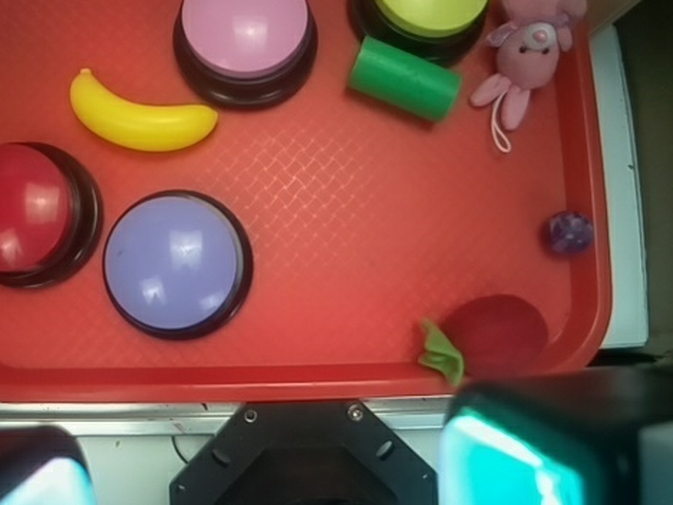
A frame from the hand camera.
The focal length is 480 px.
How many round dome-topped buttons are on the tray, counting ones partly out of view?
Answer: Four buttons
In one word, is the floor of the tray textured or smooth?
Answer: Textured
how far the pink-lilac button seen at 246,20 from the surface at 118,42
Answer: ~87 mm
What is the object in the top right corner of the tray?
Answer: It is a small pink stuffed animal with a white loop of string.
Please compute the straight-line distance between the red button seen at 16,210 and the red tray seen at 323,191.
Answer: ~174 mm
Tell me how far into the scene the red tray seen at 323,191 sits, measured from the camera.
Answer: ~294 mm
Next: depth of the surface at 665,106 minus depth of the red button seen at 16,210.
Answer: ~79 mm
